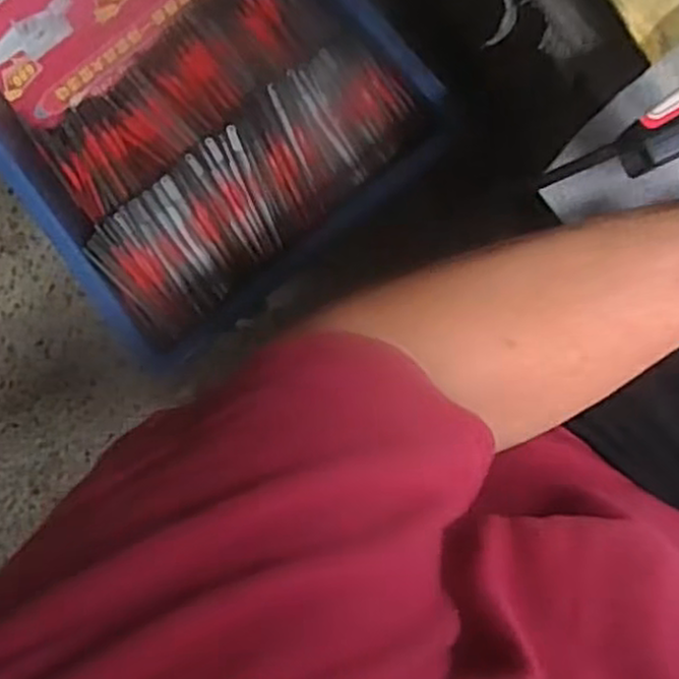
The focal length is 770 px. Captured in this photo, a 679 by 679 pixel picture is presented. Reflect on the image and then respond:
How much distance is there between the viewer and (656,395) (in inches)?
16.40

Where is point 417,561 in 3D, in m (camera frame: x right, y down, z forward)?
(0.017, 0.050, 0.178)

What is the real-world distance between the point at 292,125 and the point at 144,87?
0.497 feet

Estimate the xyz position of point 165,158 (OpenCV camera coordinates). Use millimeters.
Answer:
(-142, -148, 609)

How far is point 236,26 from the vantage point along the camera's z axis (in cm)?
60.7

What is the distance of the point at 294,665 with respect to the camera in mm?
133

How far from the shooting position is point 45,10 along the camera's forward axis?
0.642 meters

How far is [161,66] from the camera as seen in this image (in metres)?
0.616

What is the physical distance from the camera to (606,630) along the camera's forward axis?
20.1cm

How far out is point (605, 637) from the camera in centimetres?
19.8

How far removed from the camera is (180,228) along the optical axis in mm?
558

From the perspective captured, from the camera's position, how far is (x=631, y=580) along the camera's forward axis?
0.224 meters

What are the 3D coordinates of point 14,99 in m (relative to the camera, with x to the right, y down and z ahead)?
(-0.281, -0.208, 0.643)
